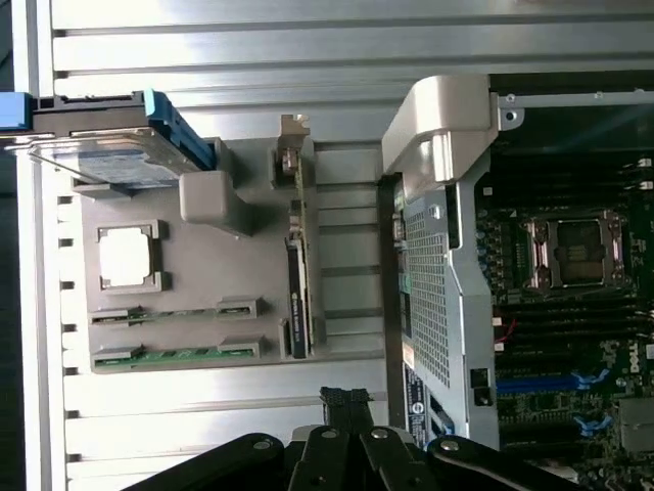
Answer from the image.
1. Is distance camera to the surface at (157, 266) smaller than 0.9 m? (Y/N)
Y
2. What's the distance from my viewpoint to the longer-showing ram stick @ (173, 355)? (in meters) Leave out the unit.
0.352
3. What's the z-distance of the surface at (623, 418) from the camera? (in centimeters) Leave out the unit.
36.1
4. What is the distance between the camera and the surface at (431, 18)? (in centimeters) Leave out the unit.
39.4
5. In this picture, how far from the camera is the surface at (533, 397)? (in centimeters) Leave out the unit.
36.4
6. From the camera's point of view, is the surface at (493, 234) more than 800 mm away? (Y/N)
N
